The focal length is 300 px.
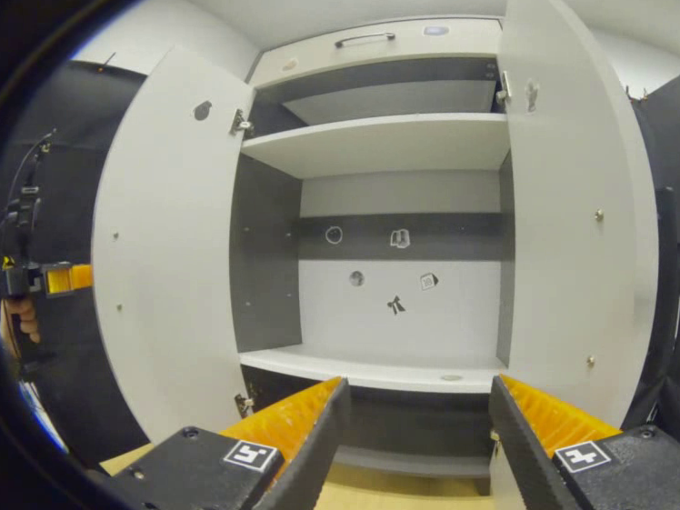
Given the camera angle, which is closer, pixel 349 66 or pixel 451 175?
pixel 349 66

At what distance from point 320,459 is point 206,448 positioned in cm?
4.6

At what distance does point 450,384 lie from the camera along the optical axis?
37.5 cm

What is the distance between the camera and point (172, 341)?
40.8 cm

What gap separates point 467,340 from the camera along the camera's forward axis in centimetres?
61.5

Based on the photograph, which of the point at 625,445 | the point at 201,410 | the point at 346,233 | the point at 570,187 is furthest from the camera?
the point at 346,233

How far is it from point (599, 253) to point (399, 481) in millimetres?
672

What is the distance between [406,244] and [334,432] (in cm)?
60.0

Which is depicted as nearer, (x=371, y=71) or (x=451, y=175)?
(x=371, y=71)

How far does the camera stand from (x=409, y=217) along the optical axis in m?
0.673

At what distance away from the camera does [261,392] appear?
0.560m

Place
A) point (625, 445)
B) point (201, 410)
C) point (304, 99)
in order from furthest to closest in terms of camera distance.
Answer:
point (304, 99) > point (201, 410) > point (625, 445)

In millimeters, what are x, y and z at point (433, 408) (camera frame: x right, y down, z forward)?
(202, 421, 586)

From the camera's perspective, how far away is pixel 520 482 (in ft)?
0.197

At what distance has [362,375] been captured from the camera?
44.0cm

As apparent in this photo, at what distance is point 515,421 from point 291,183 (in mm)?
731

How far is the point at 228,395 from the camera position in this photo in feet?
1.594

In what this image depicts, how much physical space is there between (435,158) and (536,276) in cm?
39.9

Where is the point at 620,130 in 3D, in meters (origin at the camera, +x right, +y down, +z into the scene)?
(0.130, -0.076, 0.081)

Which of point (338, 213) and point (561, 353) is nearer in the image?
point (561, 353)

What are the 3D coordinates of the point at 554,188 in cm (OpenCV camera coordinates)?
(17.1, -6.7, 18.7)

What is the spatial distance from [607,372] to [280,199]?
0.699 metres

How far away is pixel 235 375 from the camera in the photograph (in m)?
0.512
